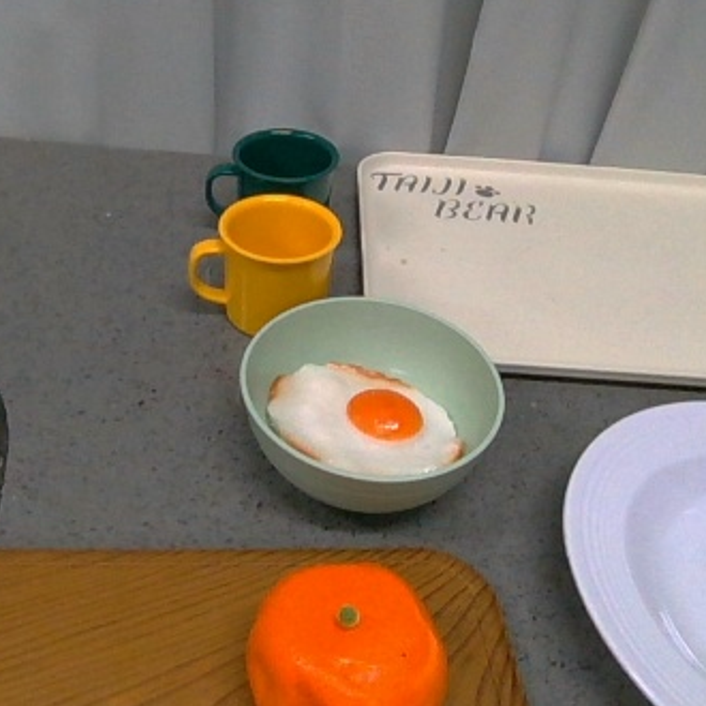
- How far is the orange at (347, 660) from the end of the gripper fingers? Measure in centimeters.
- 22.9 cm from the fingertips.
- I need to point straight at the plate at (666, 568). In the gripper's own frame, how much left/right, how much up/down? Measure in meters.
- Move 0.177 m to the right and 0.265 m down.
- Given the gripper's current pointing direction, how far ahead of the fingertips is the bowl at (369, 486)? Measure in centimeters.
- Approximately 20.2 cm.
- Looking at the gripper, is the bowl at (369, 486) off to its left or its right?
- Right.
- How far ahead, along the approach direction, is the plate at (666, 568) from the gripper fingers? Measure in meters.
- Still 0.198 m.
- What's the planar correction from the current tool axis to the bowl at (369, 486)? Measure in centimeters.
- To line the gripper up with the bowl at (369, 486) in its own frame, it should move 3.2 cm to the right and 21.5 cm down.
